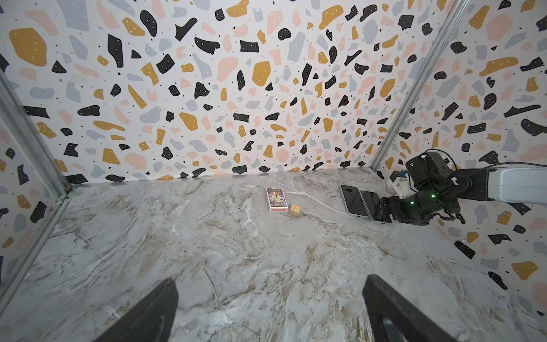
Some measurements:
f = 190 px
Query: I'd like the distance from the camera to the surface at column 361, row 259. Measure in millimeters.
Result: about 527 mm
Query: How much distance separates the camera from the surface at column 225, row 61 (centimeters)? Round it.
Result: about 52 cm
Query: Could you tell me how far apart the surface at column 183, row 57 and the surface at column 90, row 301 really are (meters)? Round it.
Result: about 0.54 m
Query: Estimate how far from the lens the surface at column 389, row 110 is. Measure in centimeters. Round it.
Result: about 80 cm
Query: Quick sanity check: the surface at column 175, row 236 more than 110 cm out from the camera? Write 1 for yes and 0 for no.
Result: 0
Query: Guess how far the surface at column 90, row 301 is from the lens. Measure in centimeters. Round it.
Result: about 36 cm
